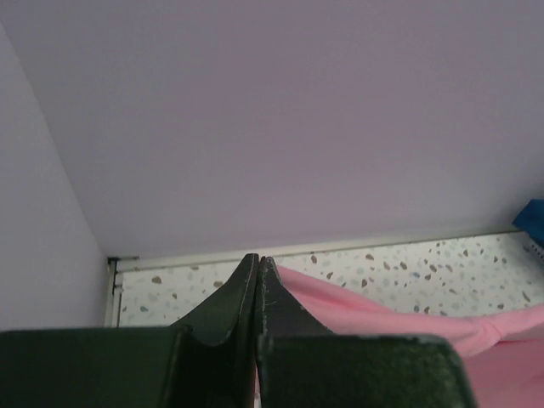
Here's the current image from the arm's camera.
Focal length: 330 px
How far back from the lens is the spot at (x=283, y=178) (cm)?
57.8 cm

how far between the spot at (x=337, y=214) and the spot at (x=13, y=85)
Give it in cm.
54.6 cm

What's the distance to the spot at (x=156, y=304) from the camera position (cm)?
59.8 cm

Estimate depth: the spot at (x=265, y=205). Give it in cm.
62.2 cm

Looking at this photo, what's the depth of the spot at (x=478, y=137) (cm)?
59.4 cm

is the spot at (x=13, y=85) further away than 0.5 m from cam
no

